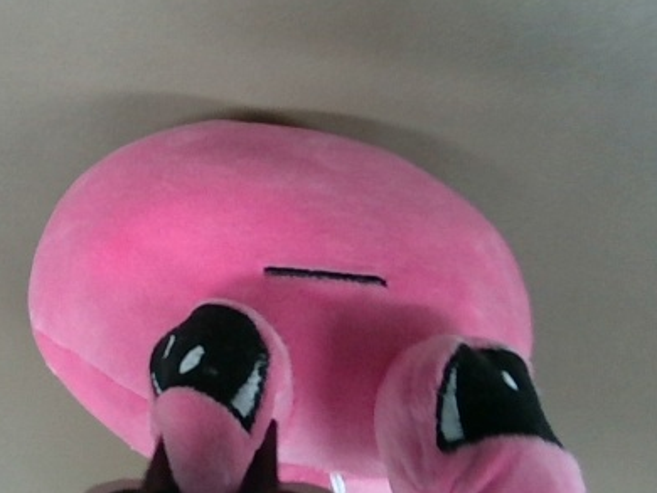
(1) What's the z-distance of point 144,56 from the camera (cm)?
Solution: Roughly 27 cm from the viewpoint.
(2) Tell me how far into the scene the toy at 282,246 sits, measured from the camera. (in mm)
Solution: It's roughly 192 mm from the lens.
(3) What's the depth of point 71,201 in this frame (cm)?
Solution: It's 21 cm away.
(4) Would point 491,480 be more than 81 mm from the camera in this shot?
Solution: yes
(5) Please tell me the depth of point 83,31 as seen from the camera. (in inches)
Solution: Somewhere near 10 in.
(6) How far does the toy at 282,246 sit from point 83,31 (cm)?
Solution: About 14 cm.
